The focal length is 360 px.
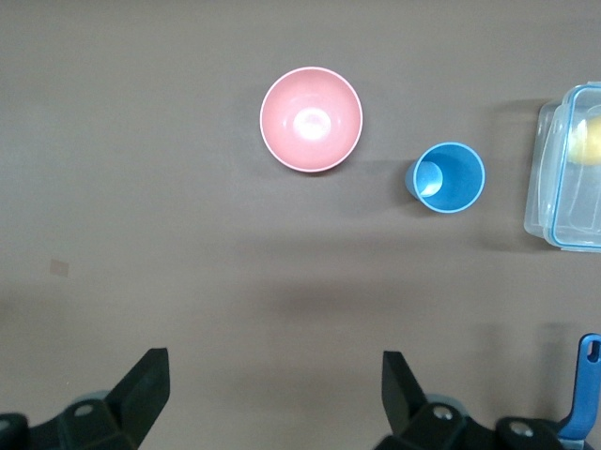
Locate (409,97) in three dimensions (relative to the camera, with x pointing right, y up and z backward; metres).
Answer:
(0.155, 0.187, -0.523)

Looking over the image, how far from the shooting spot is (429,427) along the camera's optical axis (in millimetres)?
98

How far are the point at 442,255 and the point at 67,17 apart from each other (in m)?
0.661

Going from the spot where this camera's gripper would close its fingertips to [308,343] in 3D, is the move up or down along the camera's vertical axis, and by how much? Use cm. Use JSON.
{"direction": "down", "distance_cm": 12.4}

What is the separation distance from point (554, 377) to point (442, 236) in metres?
0.284

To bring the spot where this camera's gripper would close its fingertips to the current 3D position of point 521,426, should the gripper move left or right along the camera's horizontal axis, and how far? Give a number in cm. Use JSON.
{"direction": "right", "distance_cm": 6.9}

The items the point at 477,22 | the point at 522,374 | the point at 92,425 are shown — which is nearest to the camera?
the point at 92,425

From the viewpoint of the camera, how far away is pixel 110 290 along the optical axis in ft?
1.880

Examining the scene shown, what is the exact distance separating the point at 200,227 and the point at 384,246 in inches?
11.06

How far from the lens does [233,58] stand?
0.528 metres

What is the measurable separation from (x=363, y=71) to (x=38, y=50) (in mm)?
485

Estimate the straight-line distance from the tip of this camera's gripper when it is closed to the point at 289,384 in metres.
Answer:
0.456

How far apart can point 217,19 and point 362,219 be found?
0.362m

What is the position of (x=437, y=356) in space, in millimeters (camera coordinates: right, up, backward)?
(208, -203, -561)

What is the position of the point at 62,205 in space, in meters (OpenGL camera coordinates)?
(-0.375, 0.032, -0.562)

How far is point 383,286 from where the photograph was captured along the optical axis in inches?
21.79

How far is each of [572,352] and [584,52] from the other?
0.440 m

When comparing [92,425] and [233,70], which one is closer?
[92,425]

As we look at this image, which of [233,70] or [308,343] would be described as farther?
[308,343]

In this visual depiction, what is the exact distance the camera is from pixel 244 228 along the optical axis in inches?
21.78

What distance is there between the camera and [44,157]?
1.822ft

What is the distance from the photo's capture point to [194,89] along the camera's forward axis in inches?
21.07

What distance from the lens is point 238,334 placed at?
22.50 inches

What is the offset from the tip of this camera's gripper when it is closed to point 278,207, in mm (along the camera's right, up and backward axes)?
(-26, 88, -384)

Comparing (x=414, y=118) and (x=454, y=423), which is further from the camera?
(x=414, y=118)

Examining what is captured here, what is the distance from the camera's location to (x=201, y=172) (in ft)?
1.796

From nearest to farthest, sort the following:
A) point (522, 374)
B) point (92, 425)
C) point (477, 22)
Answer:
point (92, 425), point (477, 22), point (522, 374)
